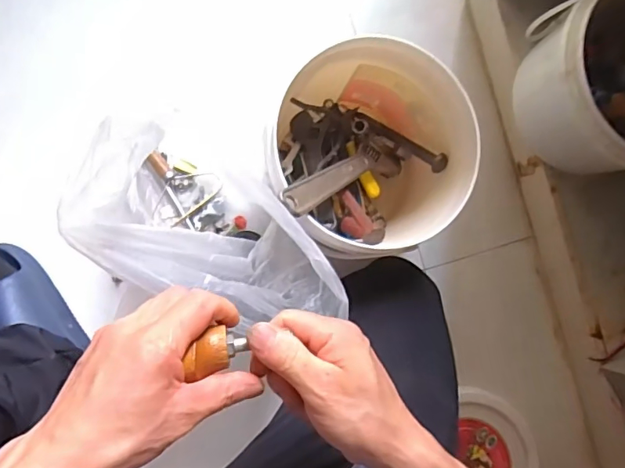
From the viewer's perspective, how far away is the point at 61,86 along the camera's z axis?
2.223 ft

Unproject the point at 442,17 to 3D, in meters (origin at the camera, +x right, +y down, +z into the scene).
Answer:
(0.196, -0.327, 0.758)

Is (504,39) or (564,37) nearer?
(564,37)

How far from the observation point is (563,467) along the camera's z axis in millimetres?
749

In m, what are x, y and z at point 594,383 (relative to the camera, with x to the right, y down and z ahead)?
(0.404, 0.213, 0.718)

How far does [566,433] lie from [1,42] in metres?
0.969

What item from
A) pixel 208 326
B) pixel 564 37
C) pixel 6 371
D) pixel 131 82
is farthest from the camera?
pixel 131 82

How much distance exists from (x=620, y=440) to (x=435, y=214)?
45.5cm

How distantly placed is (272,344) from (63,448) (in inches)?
5.12

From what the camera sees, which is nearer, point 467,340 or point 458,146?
point 458,146

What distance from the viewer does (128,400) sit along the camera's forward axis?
0.927 ft

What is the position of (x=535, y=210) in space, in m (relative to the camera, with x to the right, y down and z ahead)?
(0.328, -0.035, 0.739)

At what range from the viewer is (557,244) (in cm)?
71.5

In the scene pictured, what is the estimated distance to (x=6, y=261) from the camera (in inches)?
23.73

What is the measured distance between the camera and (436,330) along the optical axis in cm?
59.4

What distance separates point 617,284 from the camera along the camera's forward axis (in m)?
0.697

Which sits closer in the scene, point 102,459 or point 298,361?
point 102,459

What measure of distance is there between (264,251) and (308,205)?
11.9 cm

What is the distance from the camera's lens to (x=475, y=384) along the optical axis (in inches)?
29.17

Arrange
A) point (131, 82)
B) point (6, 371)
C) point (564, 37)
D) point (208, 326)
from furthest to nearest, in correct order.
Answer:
point (131, 82) → point (564, 37) → point (6, 371) → point (208, 326)

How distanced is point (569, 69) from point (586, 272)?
288 mm

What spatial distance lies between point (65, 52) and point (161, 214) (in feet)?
0.843

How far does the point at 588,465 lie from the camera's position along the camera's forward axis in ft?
2.493
